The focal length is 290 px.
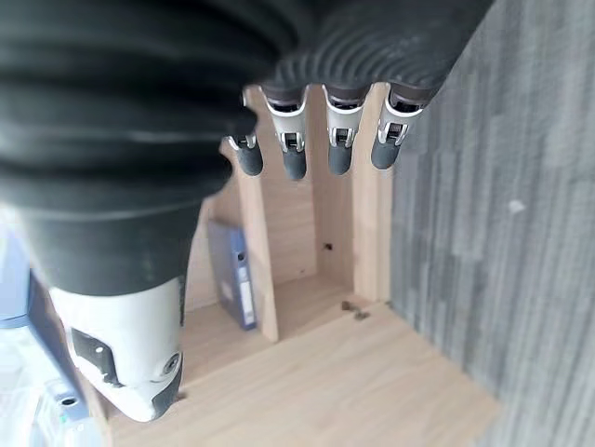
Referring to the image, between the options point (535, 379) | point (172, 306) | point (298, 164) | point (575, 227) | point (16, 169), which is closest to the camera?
point (16, 169)

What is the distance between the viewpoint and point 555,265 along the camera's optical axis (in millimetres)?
578

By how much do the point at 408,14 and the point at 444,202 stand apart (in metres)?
0.791

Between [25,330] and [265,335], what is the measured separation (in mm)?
512

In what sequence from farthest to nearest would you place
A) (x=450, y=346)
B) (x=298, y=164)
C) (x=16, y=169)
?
(x=450, y=346)
(x=298, y=164)
(x=16, y=169)

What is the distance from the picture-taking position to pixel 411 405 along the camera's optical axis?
2.193 ft

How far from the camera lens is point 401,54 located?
77 mm

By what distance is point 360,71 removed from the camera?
0.078 m

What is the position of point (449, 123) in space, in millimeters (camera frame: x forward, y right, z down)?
(701, 398, -272)

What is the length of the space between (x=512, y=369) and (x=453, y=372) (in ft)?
0.423

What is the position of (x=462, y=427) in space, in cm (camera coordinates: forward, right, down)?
(63.6, 39.1, 41.3)

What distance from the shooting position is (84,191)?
44 millimetres

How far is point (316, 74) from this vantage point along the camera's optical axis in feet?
0.254

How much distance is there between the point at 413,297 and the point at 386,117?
0.864 meters

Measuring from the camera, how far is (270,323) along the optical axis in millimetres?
773

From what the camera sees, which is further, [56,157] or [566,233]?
[566,233]

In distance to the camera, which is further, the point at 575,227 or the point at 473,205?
the point at 473,205

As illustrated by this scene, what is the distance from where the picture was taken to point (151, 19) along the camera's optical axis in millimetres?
37

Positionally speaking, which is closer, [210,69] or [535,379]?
[210,69]

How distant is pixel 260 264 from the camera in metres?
0.729

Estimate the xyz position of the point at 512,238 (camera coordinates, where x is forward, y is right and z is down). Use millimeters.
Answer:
(635, 497, 3)

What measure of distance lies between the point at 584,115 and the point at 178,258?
0.726 meters

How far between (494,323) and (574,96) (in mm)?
496
